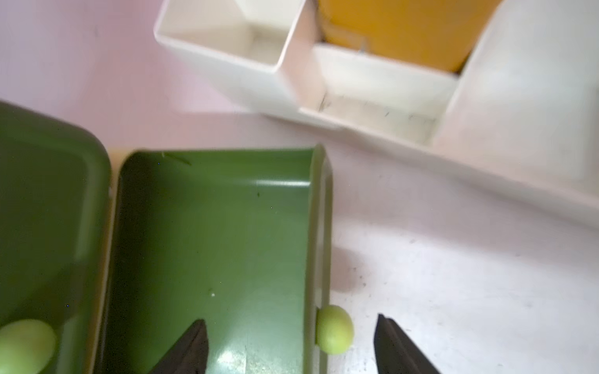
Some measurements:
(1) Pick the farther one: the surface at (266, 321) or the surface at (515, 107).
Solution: the surface at (266, 321)
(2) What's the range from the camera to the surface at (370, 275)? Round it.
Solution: about 7 inches
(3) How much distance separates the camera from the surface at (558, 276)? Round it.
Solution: about 6 inches
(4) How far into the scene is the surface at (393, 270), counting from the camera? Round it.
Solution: about 7 inches
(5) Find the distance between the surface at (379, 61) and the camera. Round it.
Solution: about 6 inches
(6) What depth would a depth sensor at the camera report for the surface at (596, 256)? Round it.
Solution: about 6 inches
